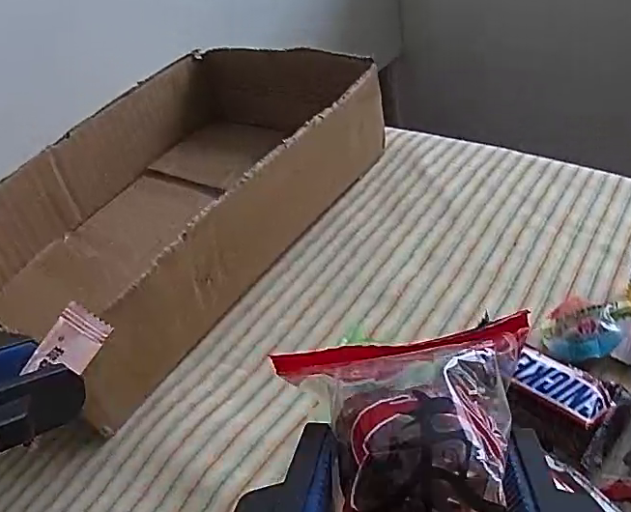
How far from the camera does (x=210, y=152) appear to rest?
420mm

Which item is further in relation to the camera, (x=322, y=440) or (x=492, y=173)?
(x=492, y=173)

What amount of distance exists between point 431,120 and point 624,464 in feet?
2.49

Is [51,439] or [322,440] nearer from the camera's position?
[322,440]

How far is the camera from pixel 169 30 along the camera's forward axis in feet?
1.63

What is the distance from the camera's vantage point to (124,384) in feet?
0.80

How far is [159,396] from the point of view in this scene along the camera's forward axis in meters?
0.26

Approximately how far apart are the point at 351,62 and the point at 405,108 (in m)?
0.56

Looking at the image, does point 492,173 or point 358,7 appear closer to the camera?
point 492,173

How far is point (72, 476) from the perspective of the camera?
236 mm

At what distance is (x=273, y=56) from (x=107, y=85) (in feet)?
0.52

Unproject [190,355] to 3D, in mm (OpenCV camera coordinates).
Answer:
(-61, 47, 279)

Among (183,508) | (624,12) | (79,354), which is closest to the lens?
(79,354)

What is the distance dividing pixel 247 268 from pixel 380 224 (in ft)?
0.26

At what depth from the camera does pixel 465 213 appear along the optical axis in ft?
1.05

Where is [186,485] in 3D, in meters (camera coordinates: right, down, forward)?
(-0.054, 0.090, 0.223)

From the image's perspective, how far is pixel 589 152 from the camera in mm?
756

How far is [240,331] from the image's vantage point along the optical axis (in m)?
0.29

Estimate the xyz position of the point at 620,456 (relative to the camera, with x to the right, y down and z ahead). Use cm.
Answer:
(10.9, 7.3, 18.6)

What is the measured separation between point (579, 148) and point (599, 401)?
652 millimetres

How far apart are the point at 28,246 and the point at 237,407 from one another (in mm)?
197

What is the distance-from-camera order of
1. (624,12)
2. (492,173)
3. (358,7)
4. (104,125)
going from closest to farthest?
(492,173)
(104,125)
(624,12)
(358,7)

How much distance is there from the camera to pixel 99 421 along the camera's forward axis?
9.41 inches
